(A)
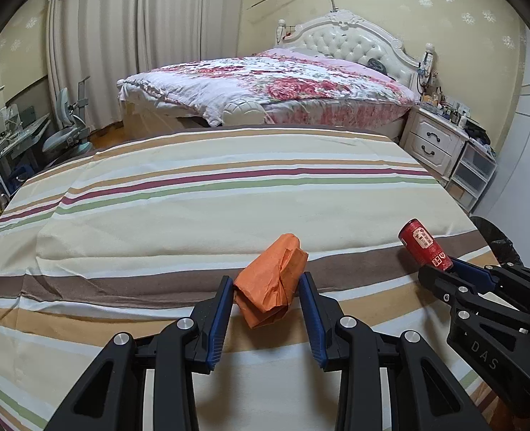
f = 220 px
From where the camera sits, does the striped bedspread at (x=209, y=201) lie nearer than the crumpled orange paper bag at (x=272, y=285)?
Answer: No.
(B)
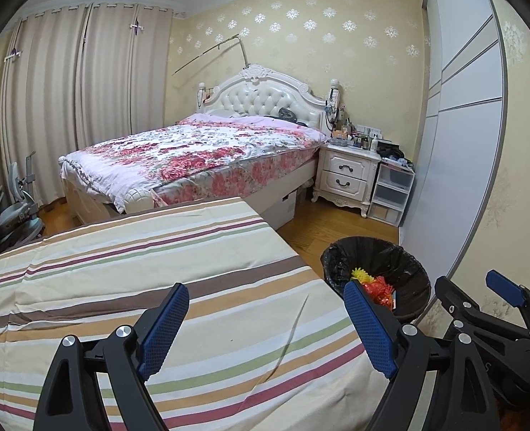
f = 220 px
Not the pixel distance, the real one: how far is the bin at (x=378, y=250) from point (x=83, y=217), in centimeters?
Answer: 193.0 cm.
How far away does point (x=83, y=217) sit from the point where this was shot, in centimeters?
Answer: 131.9 cm.
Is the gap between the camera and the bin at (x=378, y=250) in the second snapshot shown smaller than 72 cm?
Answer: Yes.
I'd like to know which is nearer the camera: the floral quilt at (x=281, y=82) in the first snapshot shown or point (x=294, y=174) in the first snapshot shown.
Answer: Point (x=294, y=174) in the first snapshot shown.
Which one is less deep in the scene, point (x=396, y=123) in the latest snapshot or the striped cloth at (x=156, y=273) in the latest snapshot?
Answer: The striped cloth at (x=156, y=273) in the latest snapshot.
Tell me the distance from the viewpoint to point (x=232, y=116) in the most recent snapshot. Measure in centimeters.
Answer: 228.1 cm.
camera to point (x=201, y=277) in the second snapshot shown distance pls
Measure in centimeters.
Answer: 30.2 cm.
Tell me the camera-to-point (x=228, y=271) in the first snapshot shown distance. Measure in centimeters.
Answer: 15.1 cm.
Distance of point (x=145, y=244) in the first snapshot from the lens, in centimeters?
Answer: 16.3 cm.
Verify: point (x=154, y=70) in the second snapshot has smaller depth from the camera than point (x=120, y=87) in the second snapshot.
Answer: No.
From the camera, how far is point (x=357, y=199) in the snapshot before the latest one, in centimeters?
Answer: 21.8 cm.
